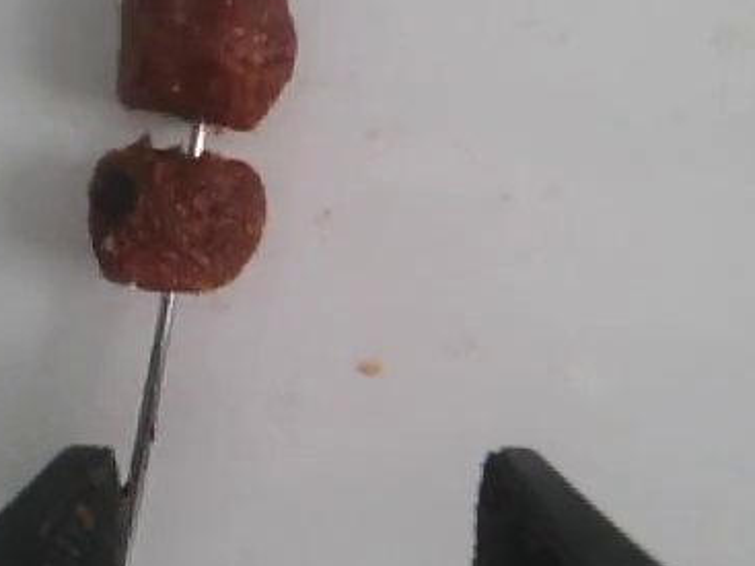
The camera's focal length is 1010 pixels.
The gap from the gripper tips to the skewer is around 55 millimeters.
